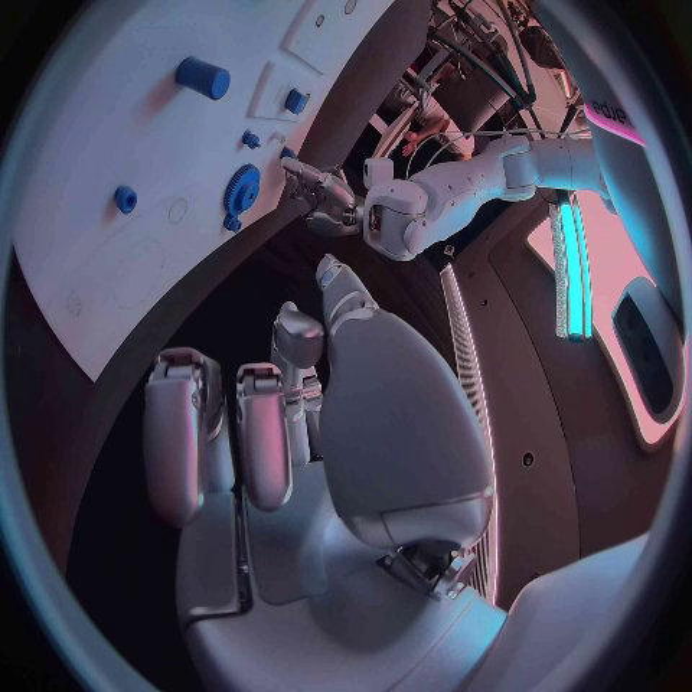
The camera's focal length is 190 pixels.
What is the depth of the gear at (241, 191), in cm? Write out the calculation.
True span ≈ 6.1 cm
Edge pixels: (230, 214), (255, 165)
Apparent span = √((255 - 230)² + (214 - 165)²) = 55 px
Depth = focal length × true span / apparent span = 190 × 6.1 / 55 = 21.1 cm
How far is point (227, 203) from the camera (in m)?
0.198
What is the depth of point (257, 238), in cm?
40.8
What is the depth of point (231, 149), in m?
0.150
